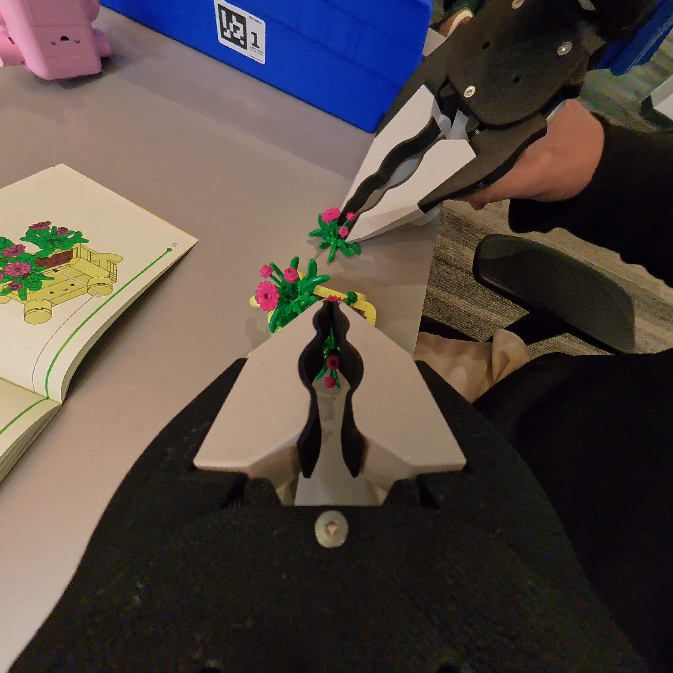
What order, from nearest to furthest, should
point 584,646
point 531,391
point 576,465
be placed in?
point 584,646 < point 576,465 < point 531,391

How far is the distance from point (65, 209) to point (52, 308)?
7.5 centimetres

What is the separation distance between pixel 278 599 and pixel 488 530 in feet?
0.13

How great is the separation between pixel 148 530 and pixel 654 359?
1.069 feet

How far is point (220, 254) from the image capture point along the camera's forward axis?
211mm

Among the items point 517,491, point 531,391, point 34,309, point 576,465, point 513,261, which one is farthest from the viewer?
point 513,261

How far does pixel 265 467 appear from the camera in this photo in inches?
2.56

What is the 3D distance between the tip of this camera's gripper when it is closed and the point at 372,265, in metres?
0.11

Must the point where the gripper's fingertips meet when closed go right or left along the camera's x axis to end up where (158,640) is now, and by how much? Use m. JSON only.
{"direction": "left", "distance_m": 0.024}

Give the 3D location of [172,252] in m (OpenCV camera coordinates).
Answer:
(-0.114, -0.058, 0.196)

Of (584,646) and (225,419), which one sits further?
(225,419)

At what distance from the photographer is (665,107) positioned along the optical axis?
76.04 inches

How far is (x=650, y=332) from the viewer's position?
1.34 metres

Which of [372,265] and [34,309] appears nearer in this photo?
[34,309]

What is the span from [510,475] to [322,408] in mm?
148

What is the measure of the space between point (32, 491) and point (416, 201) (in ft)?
0.90

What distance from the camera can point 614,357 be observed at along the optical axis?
24.9 centimetres

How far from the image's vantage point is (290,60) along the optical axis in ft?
0.79

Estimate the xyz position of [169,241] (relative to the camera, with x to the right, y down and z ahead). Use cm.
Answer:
(-11.8, -6.7, 20.0)

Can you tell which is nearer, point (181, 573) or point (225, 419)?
point (181, 573)

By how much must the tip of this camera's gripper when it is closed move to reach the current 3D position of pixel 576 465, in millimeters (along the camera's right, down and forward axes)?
(164, 102, 40)

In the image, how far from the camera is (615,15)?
0.421 feet

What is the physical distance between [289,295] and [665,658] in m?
0.25

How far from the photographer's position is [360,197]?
214mm

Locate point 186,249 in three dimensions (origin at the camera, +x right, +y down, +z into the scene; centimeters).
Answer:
(-10.7, -6.2, 20.1)

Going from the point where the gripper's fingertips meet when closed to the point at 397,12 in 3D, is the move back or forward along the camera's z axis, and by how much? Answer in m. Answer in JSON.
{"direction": "forward", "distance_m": 0.041}

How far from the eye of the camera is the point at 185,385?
18.1cm
